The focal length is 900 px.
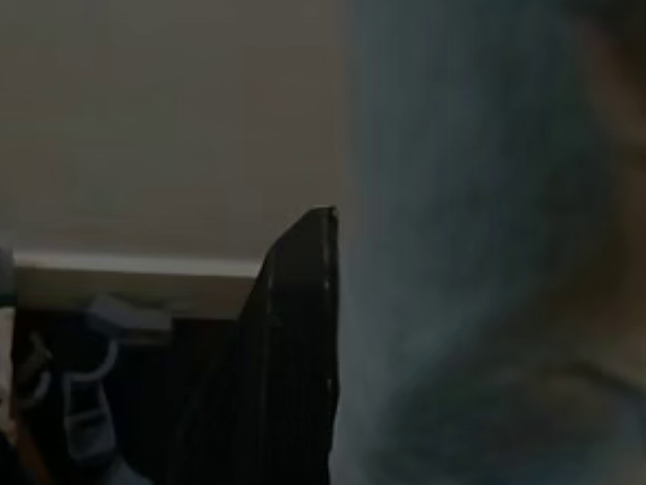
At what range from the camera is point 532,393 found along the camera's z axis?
5.9 centimetres

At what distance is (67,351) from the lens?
78.0 centimetres

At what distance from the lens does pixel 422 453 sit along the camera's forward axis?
2.52 inches

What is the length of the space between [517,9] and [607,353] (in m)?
0.023

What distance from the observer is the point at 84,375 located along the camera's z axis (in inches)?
30.14

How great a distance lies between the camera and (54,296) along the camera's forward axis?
0.784 metres

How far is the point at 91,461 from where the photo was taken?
738 mm

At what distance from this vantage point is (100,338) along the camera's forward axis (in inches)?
30.92

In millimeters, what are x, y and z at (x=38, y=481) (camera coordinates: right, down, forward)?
(-215, 180, 699)

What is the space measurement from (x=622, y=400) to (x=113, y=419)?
74.2cm

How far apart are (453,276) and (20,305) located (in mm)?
784

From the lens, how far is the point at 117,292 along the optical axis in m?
0.781

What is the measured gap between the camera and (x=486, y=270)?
0.054 metres

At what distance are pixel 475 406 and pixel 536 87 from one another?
2.3cm

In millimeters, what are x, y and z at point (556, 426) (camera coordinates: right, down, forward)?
(16, 12, 61)

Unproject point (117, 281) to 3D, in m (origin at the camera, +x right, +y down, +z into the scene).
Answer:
(-0.173, 0.032, 0.769)
